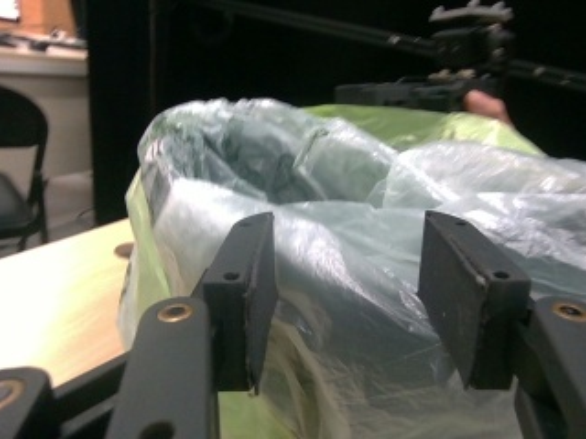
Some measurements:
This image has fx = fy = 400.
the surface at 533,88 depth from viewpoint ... 43 inches.
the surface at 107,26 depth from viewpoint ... 54 inches.
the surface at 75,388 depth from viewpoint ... 2 inches.
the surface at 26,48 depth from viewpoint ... 59 inches.
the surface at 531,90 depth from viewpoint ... 43 inches.
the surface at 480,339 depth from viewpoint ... 3 inches.
